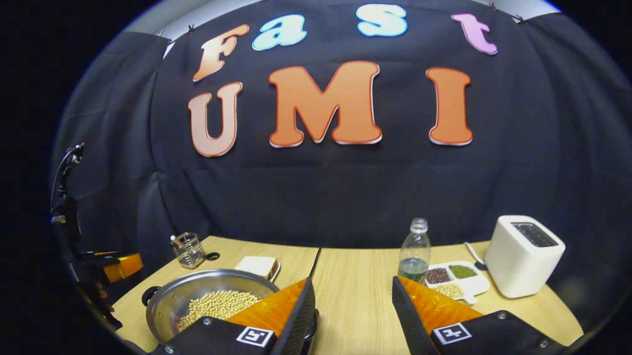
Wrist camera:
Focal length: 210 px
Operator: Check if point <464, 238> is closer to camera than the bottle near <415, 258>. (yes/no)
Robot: no
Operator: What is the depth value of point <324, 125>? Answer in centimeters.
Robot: 61.9 centimeters
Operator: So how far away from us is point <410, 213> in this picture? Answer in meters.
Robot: 0.619 meters
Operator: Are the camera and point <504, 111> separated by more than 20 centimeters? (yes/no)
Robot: yes
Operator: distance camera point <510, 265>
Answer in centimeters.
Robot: 26.5 centimeters
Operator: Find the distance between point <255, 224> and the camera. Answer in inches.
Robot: 29.2 inches
